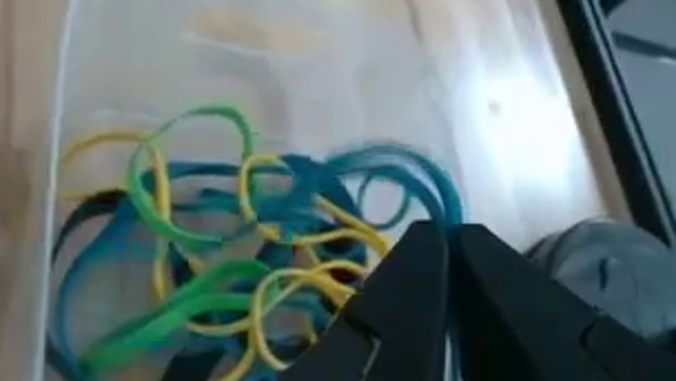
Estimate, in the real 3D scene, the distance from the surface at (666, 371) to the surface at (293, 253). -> 21.3 centimetres.
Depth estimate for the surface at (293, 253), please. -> 27.2 centimetres.
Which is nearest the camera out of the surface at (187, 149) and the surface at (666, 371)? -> The surface at (666, 371).
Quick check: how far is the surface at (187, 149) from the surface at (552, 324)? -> 25.1 centimetres.
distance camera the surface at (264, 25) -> 35.9 centimetres.
